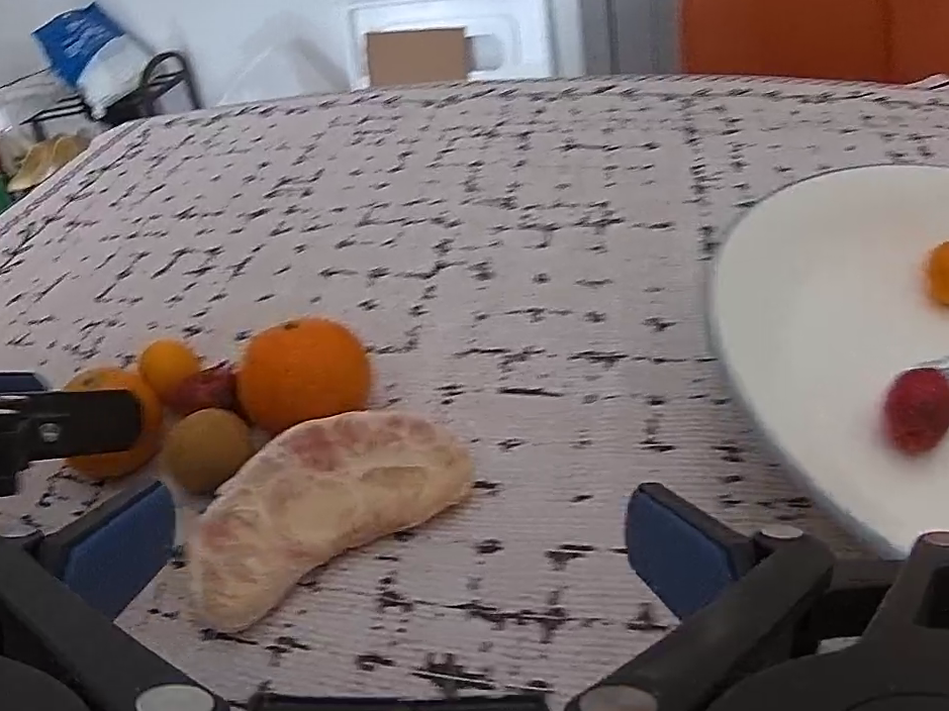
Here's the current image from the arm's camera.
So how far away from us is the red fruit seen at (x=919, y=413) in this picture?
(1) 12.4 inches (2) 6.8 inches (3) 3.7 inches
(2) 6.8 inches
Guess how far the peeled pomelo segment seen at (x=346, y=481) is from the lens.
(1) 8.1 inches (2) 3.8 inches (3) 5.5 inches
(1) 8.1 inches
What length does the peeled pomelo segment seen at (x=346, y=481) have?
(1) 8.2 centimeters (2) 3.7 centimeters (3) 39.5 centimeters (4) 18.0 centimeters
(1) 8.2 centimeters
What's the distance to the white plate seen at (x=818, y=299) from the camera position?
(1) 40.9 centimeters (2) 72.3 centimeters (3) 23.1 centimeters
(3) 23.1 centimeters
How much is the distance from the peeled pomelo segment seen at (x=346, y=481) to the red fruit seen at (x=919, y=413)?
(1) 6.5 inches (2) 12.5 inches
(1) 6.5 inches
